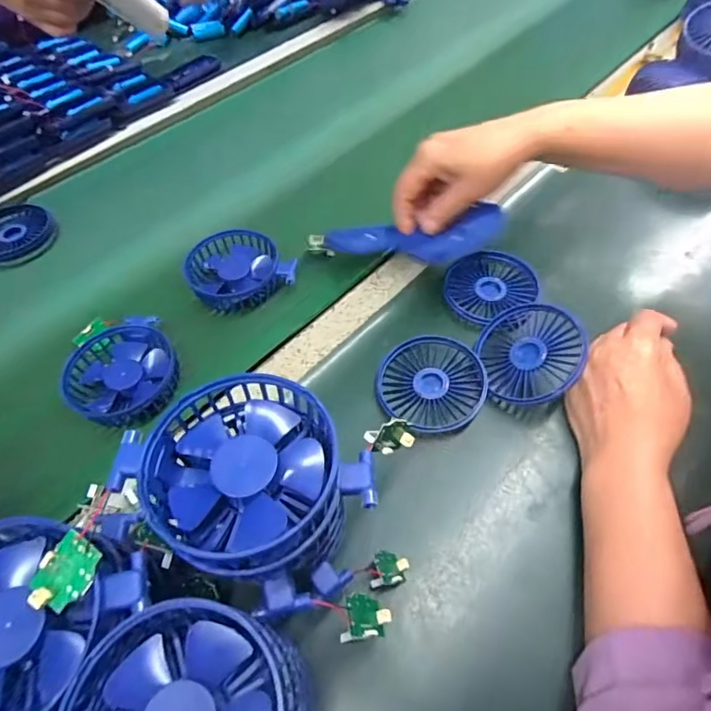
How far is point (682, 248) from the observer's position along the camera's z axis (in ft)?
1.62

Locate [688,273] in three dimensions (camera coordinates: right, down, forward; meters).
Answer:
(0.328, -0.081, 0.481)

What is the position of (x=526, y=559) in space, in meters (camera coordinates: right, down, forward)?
(0.121, 0.144, 0.343)

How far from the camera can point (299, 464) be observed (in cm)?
23.5

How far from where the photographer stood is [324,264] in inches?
19.29

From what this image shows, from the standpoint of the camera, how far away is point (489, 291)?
18.23 inches

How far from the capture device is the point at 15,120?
56.7cm

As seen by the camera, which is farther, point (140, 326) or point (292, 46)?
point (292, 46)

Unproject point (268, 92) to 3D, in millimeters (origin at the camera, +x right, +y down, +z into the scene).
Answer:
(-123, -371, 686)

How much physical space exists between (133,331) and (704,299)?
0.54 m

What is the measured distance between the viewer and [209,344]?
1.483 feet

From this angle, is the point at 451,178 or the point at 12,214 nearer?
the point at 451,178

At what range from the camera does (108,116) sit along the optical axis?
61.7 centimetres

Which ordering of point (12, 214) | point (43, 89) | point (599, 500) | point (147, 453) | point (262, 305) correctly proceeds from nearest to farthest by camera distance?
point (147, 453) < point (599, 500) < point (262, 305) < point (12, 214) < point (43, 89)

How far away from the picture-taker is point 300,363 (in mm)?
427

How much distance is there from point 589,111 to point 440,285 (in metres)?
0.18

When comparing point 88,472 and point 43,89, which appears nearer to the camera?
point 88,472

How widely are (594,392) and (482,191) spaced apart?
189 mm

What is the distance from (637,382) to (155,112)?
0.65 m

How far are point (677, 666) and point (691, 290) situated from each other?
1.191ft

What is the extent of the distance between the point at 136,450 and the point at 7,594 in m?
0.09

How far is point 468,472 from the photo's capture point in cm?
37.6

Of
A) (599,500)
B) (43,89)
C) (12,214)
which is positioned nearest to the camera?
(599,500)
